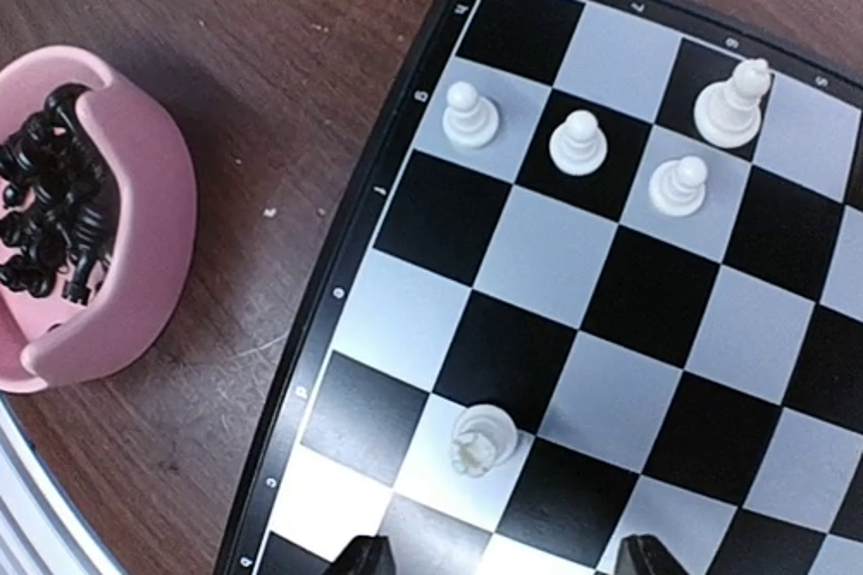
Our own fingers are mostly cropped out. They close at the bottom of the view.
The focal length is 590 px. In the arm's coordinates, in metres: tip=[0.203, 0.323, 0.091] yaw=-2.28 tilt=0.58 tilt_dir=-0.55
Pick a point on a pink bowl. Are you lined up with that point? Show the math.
Pink bowl: pixel (119, 324)
Going straight down, the gripper lands at: (527, 486)
Error right in the image ≈ -0.126 m
Error up in the image ≈ 0.044 m
Image right, in the arm's axes = (cos(yaw), sin(yaw)) = (cos(-2.28), sin(-2.28)) = (-0.651, -0.759)
Image up, in the arm's axes = (-sin(yaw), cos(yaw)) = (0.759, -0.651)
Move = error right × image right + error up × image up = -0.126 × (-0.651, -0.759) + 0.044 × (0.759, -0.651) = (0.115, 0.067) m
New position = tip + move = (0.203, 0.323) + (0.115, 0.067) = (0.318, 0.390) m
Distance to move = √(0.115² + 0.067²) = 0.133 m
Lined up (within 0.02 m)? 0.133 ≥ 0.02, so no
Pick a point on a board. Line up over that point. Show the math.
Board: pixel (779, 381)
Going straight down, the gripper lands at: (527, 486)
Error right in the image ≈ 0.072 m
Error up in the image ≈ 0.026 m
Image right, in the arm's axes = (cos(yaw), sin(yaw)) = (cos(-2.28), sin(-2.28)) = (-0.651, -0.759)
Image up, in the arm's axes = (-sin(yaw), cos(yaw)) = (0.759, -0.651)
Move = error right × image right + error up × image up = 0.072 × (-0.651, -0.759) + 0.026 × (0.759, -0.651) = (-0.027, -0.072) m
New position = tip + move = (0.203, 0.323) + (-0.027, -0.072) = (0.176, 0.251) m
Distance to move = √((-0.027)² + (-0.072)²) = 0.077 m
Already lined up (within 0.02 m)? 0.077 ≥ 0.02, so no
